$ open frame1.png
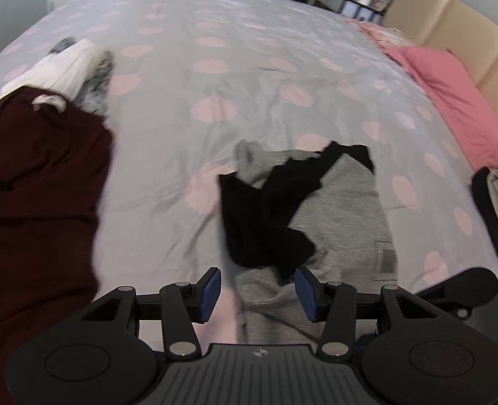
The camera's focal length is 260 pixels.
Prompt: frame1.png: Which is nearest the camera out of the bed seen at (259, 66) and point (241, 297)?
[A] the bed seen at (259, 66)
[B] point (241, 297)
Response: [B] point (241, 297)

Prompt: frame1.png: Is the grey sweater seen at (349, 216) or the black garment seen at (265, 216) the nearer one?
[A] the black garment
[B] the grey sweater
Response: [A] the black garment

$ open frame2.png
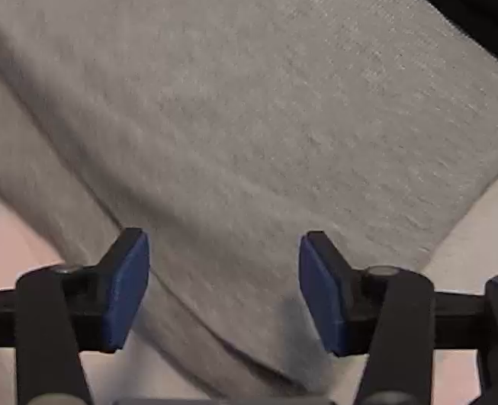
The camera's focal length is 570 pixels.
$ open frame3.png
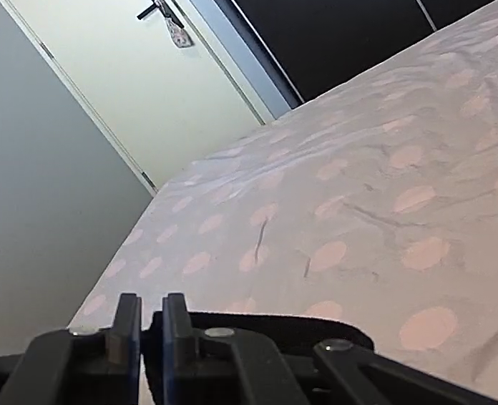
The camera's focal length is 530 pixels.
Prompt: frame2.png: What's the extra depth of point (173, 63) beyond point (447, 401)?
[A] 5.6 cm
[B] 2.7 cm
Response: [A] 5.6 cm

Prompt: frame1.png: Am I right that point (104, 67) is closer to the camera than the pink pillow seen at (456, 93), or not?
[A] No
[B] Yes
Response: [B] Yes

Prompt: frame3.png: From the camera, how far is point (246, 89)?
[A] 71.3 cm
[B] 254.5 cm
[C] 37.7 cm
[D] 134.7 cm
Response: [B] 254.5 cm

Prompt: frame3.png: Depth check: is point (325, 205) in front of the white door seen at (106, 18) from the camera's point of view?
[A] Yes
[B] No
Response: [A] Yes

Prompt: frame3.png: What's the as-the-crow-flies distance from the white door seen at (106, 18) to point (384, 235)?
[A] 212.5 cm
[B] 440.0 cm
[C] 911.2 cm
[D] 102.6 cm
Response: [A] 212.5 cm

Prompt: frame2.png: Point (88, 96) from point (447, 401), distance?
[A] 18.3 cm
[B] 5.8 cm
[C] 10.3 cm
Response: [A] 18.3 cm

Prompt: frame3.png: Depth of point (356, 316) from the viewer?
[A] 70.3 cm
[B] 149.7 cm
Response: [A] 70.3 cm

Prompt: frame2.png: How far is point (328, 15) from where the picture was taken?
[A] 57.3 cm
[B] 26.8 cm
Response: [B] 26.8 cm

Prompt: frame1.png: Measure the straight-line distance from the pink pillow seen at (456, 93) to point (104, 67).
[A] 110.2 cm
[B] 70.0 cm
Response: [A] 110.2 cm

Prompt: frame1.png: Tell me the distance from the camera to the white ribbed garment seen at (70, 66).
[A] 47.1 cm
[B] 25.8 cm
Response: [B] 25.8 cm

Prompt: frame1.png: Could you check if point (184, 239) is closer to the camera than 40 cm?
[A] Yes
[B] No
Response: [A] Yes

